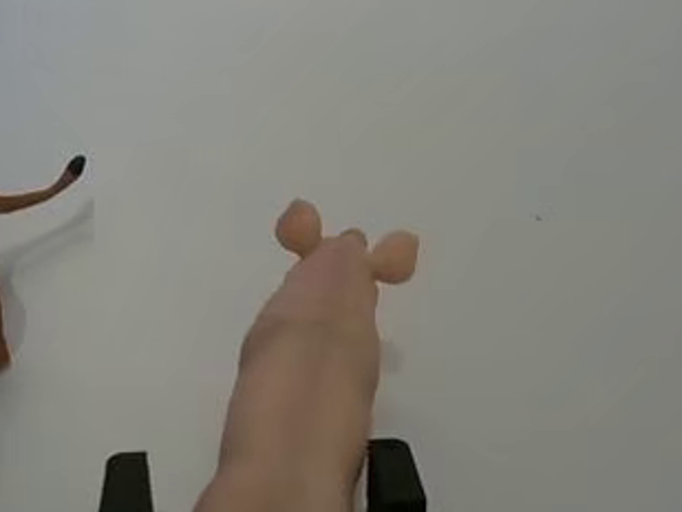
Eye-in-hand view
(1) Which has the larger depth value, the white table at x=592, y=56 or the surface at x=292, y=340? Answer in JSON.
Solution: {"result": "white table at x=592, y=56"}
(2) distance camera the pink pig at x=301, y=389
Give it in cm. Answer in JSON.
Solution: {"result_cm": 17.0}
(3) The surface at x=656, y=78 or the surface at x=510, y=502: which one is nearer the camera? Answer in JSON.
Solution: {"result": "surface at x=510, y=502"}
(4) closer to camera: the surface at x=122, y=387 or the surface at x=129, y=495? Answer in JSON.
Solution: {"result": "surface at x=129, y=495"}
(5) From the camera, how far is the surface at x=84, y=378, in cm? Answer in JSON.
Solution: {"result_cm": 20.6}
